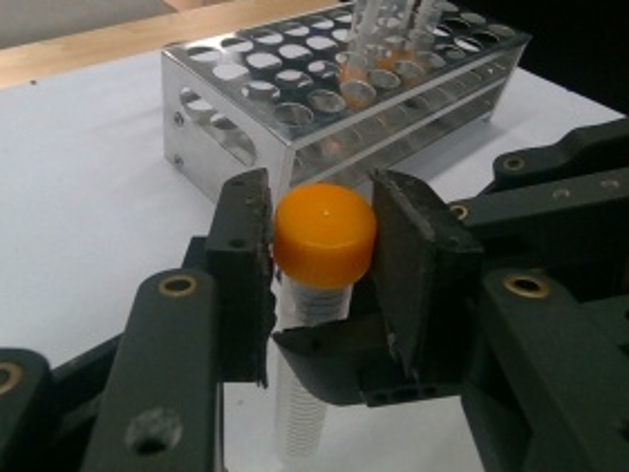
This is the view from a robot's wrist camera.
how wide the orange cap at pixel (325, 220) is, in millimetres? 18 millimetres
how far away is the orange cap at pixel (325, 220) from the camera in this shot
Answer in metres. 0.09 metres
